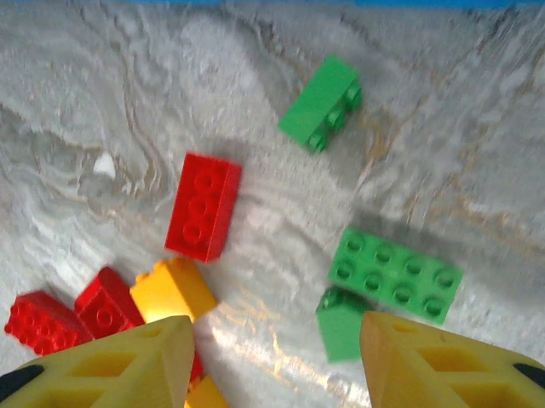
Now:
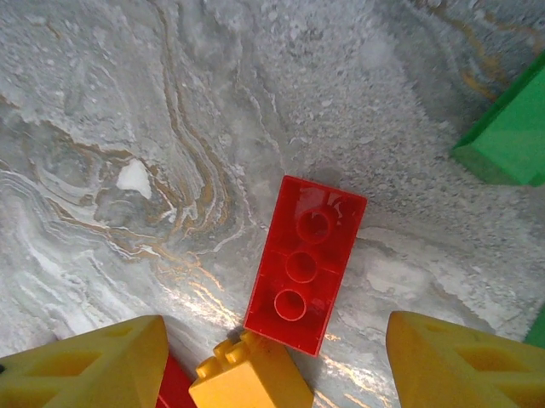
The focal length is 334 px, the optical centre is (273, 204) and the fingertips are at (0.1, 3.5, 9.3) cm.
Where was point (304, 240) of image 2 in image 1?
[199, 192]
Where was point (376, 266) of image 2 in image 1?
[252, 212]
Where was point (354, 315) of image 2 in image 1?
[240, 246]
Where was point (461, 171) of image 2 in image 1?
[297, 147]
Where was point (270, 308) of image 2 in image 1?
[181, 236]
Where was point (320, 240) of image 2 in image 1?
[208, 191]
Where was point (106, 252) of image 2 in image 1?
[85, 217]
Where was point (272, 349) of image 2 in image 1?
[184, 264]
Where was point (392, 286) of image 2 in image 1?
[262, 224]
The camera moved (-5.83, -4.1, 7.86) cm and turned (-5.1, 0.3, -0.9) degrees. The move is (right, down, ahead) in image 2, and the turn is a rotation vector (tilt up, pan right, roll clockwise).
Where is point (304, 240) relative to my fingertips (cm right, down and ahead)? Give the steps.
In image 1: (199, 192)
Lens distortion: small
Without the rotation = (199, 192) rotated by (5.1, -0.3, 0.9) degrees = (197, 161)
Parallax in x = 197 - 304 = -107 px
Pixels from centre = 197 - 273 = -76 px
Depth = (focal length · move right - pixels from centre · move ahead) / parallax = (334 · (-5.83) - (-76) · 7.86) / (-107) = (-1947.22 - (-597.36)) / (-107) = -1349.86 / (-107) = 12.6 cm
Right of the camera = (x - centre x) · depth / focal length = (304 - 273) · 12.6 / 334 = 1.2 cm
Down from the camera = (y - centre y) · depth / focal length = (240 - 204) · 12.6 / 334 = 1.4 cm
Offset = (right, down, depth) - fingertips = (1.2, 1.4, 12.6) - (0.1, 3.5, 9.3) = (1.1, -2.1, 3.3) cm
Would closing now pinch that exact spot? no
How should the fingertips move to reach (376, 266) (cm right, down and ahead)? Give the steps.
In image 1: (252, 212)
Lens distortion: small
Without the rotation = (252, 212) rotated by (5.1, -0.3, 0.9) degrees = (250, 182)
Parallax in x = 250 - 376 = -126 px
Pixels from centre = 250 - 273 = -23 px
Depth = (focal length · move right - pixels from centre · move ahead) / parallax = (334 · (-5.83) - (-23) · 7.86) / (-126) = (-1947.22 - (-180.78)) / (-126) = -1766.44 / (-126) = 14.0 cm
Right of the camera = (x - centre x) · depth / focal length = (376 - 273) · 14.0 / 334 = 4.3 cm
Down from the camera = (y - centre y) · depth / focal length = (266 - 204) · 14.0 / 334 = 2.6 cm
Offset = (right, down, depth) - fingertips = (4.3, 2.6, 14.0) - (0.1, 3.5, 9.3) = (4.2, -0.9, 4.7) cm
Would closing now pinch that exact spot? no
